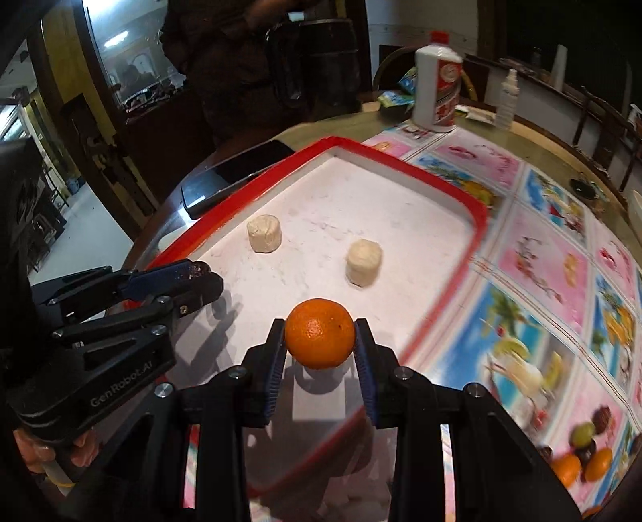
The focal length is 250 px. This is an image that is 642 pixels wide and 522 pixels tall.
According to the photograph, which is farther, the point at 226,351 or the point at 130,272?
the point at 226,351

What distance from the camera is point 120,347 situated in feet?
0.23

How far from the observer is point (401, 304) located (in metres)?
0.18

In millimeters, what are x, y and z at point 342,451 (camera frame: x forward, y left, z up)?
(124, -15, -119)

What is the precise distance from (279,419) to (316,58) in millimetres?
538

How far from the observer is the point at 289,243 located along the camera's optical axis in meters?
0.22

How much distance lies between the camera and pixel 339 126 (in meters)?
0.38

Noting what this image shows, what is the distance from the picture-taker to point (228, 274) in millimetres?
207

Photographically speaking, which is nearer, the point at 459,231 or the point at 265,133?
the point at 459,231

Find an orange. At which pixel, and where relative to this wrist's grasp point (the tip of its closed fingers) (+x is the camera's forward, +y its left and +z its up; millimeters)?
(319, 332), offset (-28, 1, 8)

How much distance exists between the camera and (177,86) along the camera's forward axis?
2.611 feet

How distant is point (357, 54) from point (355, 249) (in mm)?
461

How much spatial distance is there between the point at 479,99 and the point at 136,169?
1.86m

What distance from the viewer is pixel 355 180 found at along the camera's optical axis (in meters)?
0.26

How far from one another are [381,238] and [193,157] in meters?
1.15

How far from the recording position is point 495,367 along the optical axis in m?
0.14

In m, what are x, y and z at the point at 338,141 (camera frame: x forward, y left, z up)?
(0.273, -0.025, 0.149)

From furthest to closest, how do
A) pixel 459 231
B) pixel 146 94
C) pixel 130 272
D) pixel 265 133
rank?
pixel 146 94
pixel 265 133
pixel 459 231
pixel 130 272
